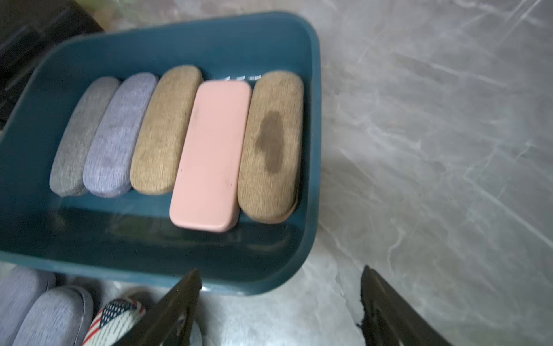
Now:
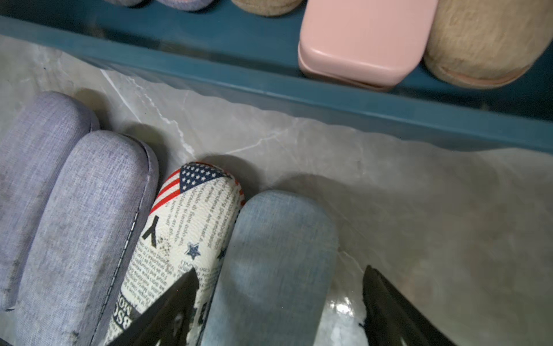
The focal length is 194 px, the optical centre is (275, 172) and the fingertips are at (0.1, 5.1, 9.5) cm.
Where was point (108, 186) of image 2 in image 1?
[50, 335]
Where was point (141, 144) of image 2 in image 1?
[80, 293]
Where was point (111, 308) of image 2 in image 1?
out of view
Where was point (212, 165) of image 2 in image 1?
[126, 299]
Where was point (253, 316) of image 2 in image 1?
out of view
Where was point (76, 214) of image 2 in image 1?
out of view
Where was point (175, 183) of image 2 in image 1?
[98, 321]
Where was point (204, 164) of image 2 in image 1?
[120, 300]
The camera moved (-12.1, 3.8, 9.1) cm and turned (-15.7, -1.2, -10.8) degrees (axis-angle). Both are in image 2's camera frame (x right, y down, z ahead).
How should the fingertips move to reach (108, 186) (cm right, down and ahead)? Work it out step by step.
In image 1: (50, 335)
Lens distortion: small
With the camera's turn undone = (50, 335) rotated by (15.7, 1.2, 10.8) degrees = (71, 223)
Shift in x = 71 - 108 = -37 px
Pixels from centre = 71 - 275 = -204 px
Depth = (focal length * move right - pixels from centre * move ahead) / shift = (194 * (-12.1) - (-204) * 9.1) / (-37) = (-2347.4 - (-1856.4)) / (-37) = -491 / (-37) = 13.3 cm
Right of the camera = (x - centre x) * depth / focal length = (108 - 275) * 13.3 / 194 = -11.4 cm
Down from the camera = (y - centre y) * depth / focal length = (186 - 172) * 13.3 / 194 = 1.0 cm
Offset = (right, down, depth) - fingertips = (-11.4, 1.0, 13.3) - (0.1, 5.1, 9.5) = (-11.5, -4.1, 3.8) cm
Between the fingers? no
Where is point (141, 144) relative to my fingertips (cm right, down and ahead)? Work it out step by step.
In image 1: (80, 293)
Lens distortion: small, but non-square pixels can throw off triangulation
Estimated depth ~ 14.2 cm
Right of the camera = (x - centre x) * depth / focal length = (141 - 275) * 14.2 / 194 = -9.8 cm
Down from the camera = (y - centre y) * depth / focal length = (144 - 172) * 14.2 / 194 = -2.0 cm
Offset = (right, down, depth) - fingertips = (-9.8, -2.0, 14.2) - (0.1, 5.1, 9.5) = (-9.9, -7.1, 4.7) cm
Between the fingers? no
